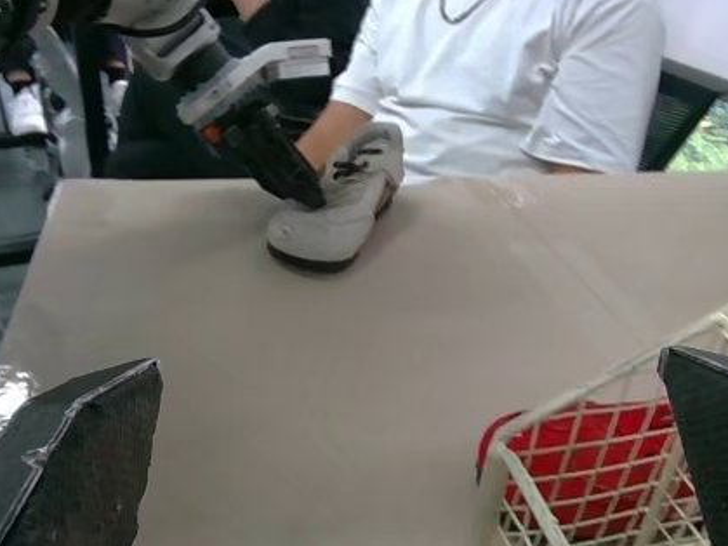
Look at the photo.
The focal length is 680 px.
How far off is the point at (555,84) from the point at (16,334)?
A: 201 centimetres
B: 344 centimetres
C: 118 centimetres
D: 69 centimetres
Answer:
D
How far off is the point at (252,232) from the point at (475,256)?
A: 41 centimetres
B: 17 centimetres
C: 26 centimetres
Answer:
B
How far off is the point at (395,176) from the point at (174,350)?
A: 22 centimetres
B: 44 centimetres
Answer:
A
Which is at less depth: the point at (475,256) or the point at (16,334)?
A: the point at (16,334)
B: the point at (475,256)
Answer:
A
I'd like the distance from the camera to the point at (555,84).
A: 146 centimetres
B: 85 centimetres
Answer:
B
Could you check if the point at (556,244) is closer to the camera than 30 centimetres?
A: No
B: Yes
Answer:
A
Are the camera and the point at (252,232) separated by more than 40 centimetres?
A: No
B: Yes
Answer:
B
